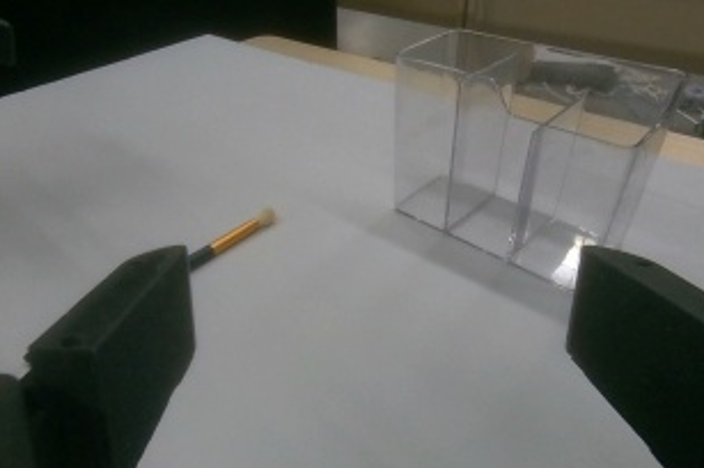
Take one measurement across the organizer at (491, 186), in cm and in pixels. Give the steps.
Real size ~ 11.3 cm
Opposite edges: (475, 243), (550, 46)
Size in pixels = sqrt((550 - 475)**2 + (243 - 46)**2) = 211 px
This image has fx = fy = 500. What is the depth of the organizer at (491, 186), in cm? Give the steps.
Depth = focal length * real size / size in pixels = 500 * 11.3 / 211 = 26.8 cm
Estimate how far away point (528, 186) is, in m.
0.246
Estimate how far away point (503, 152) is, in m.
0.247
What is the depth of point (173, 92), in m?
0.513
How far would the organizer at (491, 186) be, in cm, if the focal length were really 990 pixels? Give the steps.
Depth = focal length * real size / size in pixels = 990 * 11.3 / 211 = 53.0 cm
